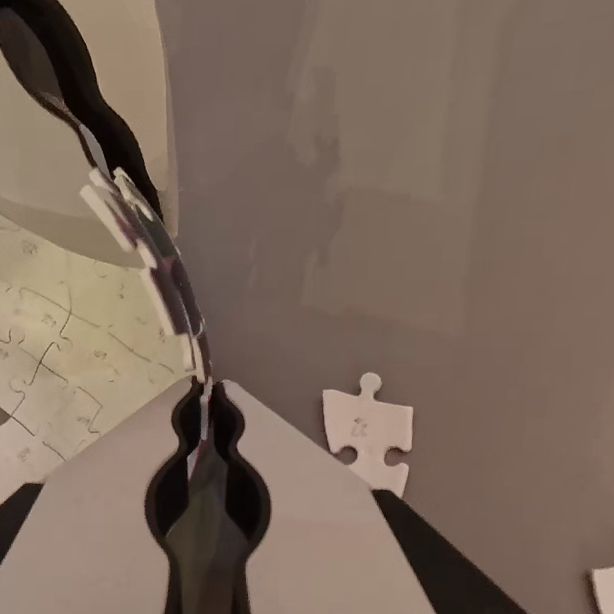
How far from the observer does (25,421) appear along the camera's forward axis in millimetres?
173

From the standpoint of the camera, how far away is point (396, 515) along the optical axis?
88 mm

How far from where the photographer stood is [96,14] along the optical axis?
0.128m

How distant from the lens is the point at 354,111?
21.8 cm

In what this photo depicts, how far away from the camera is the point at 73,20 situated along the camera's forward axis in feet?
0.408

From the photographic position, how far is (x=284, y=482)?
9.3cm

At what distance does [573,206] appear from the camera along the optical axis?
0.167 m

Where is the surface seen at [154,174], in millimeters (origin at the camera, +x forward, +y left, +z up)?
(145, 39, 32)

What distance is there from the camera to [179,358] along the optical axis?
0.163 metres

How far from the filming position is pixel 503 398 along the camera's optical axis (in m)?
0.148
